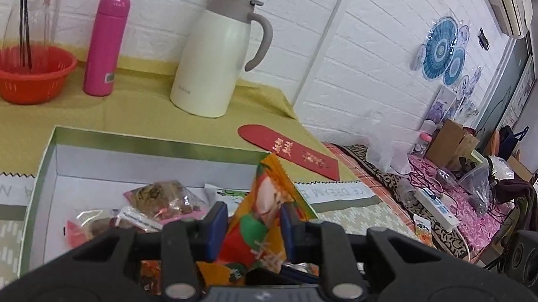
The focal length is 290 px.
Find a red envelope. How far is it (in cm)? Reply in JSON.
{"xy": [291, 150], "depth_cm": 58.9}
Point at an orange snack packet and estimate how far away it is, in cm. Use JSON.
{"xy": [262, 222], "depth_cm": 14.1}
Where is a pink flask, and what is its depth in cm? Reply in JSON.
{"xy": [105, 43], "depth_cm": 43.4}
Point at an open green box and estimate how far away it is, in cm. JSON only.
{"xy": [42, 176], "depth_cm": 19.5}
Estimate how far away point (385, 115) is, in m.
1.11
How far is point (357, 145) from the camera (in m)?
1.09
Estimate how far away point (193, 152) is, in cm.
33.3
